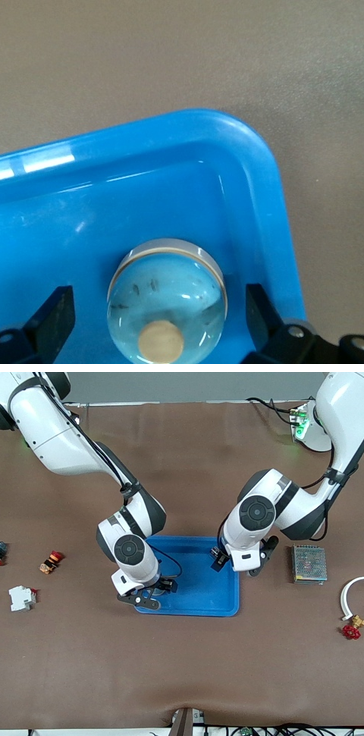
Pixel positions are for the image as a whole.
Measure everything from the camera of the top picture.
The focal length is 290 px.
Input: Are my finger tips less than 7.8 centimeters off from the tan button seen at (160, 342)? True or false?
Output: true
